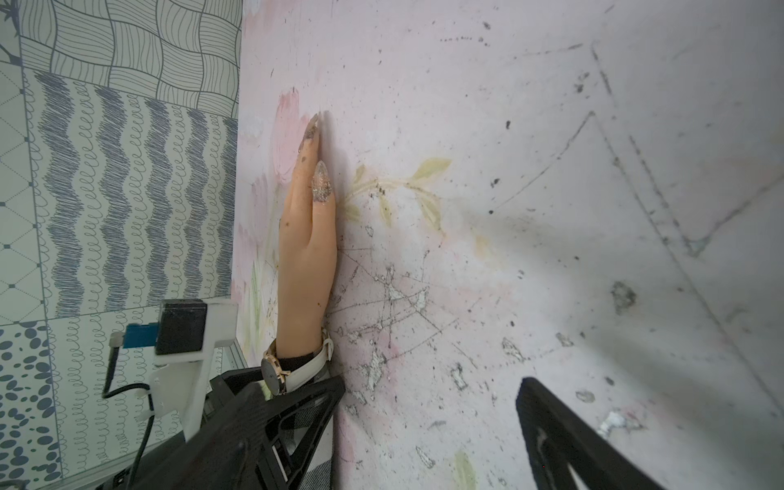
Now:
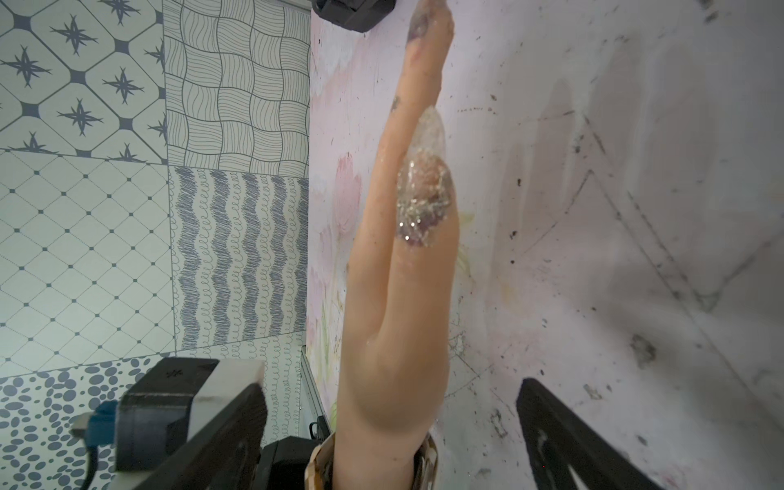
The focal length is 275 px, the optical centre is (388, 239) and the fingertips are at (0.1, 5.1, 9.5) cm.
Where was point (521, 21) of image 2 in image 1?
out of view
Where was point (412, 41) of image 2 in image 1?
out of view
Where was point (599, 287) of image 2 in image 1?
[585, 235]
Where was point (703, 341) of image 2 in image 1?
[685, 284]
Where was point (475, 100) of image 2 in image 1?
[464, 27]
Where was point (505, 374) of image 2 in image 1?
[471, 327]
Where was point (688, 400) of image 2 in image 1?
[661, 340]
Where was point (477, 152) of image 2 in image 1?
[461, 90]
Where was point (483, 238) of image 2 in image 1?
[459, 187]
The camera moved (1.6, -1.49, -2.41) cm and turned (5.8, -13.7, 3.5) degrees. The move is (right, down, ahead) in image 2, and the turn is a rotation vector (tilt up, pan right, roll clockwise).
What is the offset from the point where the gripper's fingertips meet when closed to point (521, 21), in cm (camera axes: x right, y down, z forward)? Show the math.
In image 1: out of view, so can't triangulate
Depth by eye ~ 13.9 cm
Right of the camera ~ 6.8 cm
Down from the camera ~ -10.3 cm
Offset = (right, down, depth) - fingertips = (6.8, -10.3, 13.9) - (0.1, 5.1, 9.5) = (6.7, -15.4, 4.4) cm
Is that point where the fingertips would close? no
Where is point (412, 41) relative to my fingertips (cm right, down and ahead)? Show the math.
In image 1: out of view, so can't triangulate
Depth by eye ~ 10.0 cm
Right of the camera ~ 0.9 cm
Down from the camera ~ -6.7 cm
Offset = (right, down, depth) - fingertips = (0.9, -6.7, 10.0) - (0.1, 5.1, 9.5) = (0.8, -11.8, 0.5) cm
Is that point where the fingertips would close? no
